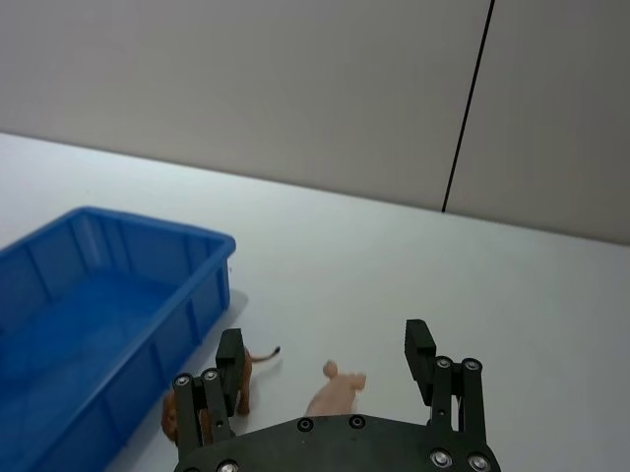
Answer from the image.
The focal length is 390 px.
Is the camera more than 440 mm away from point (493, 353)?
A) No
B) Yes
A)

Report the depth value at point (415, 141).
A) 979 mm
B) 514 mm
B)

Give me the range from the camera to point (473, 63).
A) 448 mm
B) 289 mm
A)

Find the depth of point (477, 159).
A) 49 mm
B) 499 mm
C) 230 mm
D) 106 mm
B)

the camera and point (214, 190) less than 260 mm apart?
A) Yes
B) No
B)

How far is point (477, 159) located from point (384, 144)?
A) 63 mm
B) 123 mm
B)

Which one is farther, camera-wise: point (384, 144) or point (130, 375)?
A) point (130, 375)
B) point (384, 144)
B)

